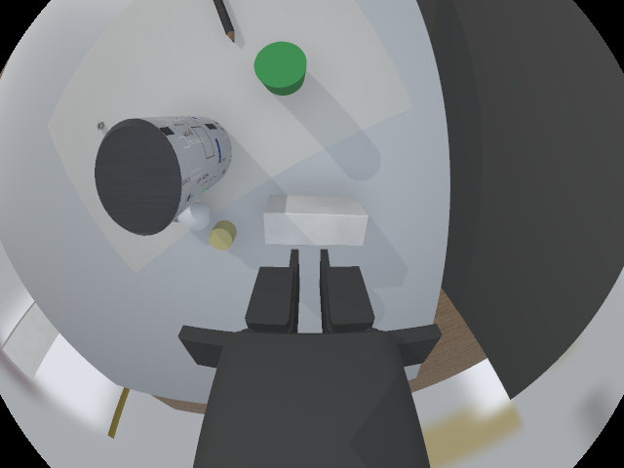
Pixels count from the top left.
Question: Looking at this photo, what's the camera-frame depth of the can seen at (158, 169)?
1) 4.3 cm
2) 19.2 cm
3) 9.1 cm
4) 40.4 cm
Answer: 3

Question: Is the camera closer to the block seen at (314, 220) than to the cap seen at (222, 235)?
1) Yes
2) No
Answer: 1

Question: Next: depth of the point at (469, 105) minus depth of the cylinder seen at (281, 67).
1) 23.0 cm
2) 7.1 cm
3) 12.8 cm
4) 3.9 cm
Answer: 1

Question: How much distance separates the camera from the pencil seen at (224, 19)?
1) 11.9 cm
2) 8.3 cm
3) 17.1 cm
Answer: 1

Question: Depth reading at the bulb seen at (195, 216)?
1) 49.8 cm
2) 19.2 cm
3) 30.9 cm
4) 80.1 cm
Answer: 2

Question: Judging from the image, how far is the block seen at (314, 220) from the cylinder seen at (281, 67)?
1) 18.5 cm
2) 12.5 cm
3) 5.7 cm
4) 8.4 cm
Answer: 2

